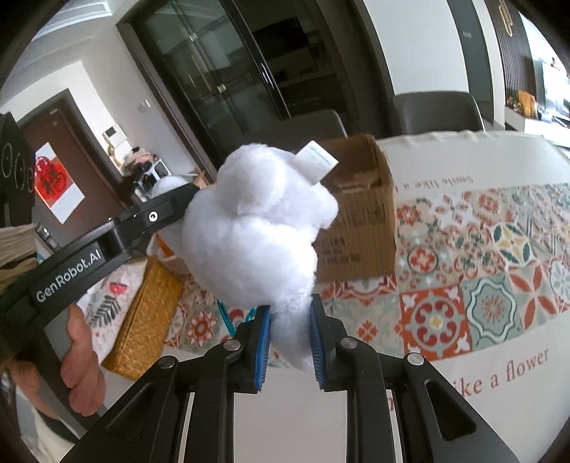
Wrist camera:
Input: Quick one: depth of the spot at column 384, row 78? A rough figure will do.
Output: Approximately 37 inches
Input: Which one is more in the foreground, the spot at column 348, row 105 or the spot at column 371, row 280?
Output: The spot at column 371, row 280
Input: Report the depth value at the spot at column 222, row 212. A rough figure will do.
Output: Approximately 4 inches
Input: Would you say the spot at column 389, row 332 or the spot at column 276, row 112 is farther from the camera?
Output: The spot at column 276, row 112
